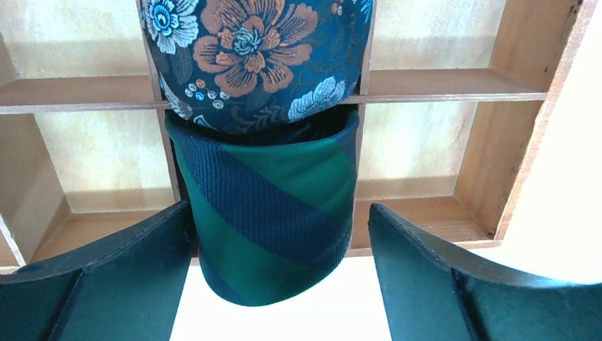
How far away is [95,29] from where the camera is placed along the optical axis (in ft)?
0.51

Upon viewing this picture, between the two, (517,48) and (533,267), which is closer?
(517,48)

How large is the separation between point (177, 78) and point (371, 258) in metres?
0.20

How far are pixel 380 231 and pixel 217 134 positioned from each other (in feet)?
0.24

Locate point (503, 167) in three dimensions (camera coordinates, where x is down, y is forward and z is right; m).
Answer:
(-0.001, 0.176, 0.107)

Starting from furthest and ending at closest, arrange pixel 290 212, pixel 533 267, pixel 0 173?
pixel 533 267, pixel 0 173, pixel 290 212

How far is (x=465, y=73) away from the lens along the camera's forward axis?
0.571ft

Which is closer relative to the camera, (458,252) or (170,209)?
(458,252)

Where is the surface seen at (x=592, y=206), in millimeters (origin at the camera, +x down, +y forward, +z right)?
(27, 245, 215)

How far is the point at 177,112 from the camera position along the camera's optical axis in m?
0.11

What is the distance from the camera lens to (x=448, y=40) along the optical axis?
0.17 m

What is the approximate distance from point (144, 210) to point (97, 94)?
0.09m

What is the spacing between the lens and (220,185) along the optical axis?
0.10m

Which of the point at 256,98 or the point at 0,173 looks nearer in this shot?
the point at 256,98

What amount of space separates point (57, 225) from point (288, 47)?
18.5 cm

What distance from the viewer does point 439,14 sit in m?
0.17

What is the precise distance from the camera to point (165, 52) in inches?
3.62

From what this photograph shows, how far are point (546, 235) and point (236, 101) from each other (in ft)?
0.89

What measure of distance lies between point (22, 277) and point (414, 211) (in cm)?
19.5

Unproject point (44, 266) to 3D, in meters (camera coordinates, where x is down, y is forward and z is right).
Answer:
(0.022, 0.072, -0.058)

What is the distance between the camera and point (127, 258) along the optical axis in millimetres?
87

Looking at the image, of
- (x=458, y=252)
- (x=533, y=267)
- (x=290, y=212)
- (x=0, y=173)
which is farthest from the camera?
(x=533, y=267)

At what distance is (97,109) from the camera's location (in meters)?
0.13
